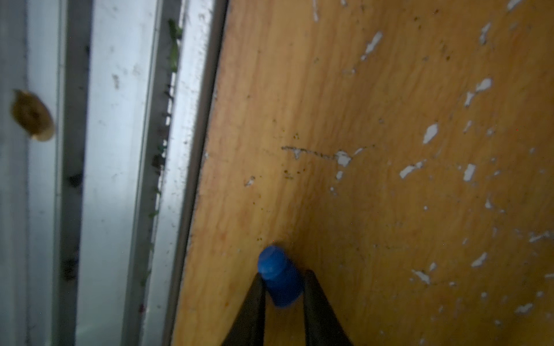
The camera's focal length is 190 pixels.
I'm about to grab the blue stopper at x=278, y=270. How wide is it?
1.5 cm
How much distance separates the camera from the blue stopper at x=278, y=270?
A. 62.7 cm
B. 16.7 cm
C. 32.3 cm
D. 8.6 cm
D
